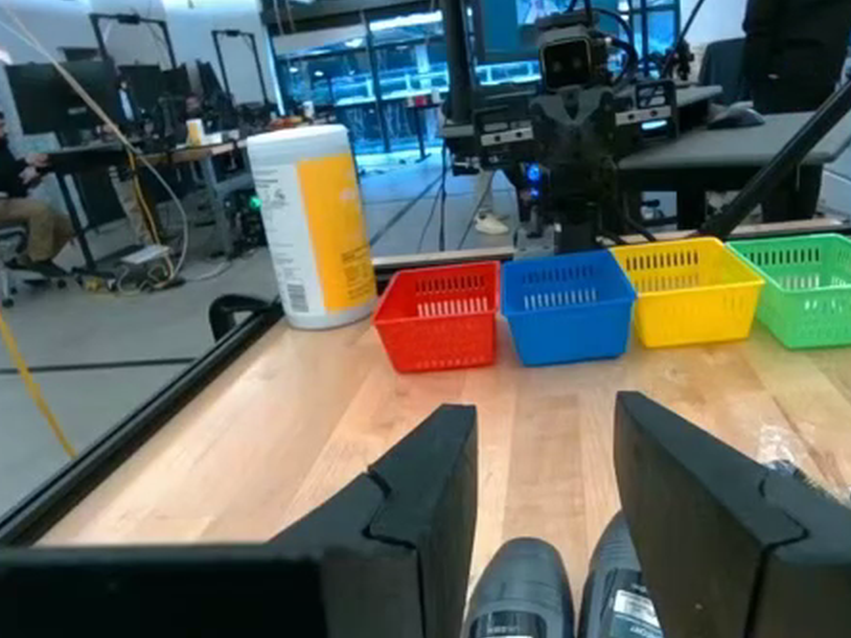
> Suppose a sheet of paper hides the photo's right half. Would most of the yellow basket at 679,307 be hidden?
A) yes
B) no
A) yes
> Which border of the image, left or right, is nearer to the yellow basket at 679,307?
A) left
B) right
B) right
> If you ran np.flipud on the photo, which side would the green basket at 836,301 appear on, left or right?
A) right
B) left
A) right
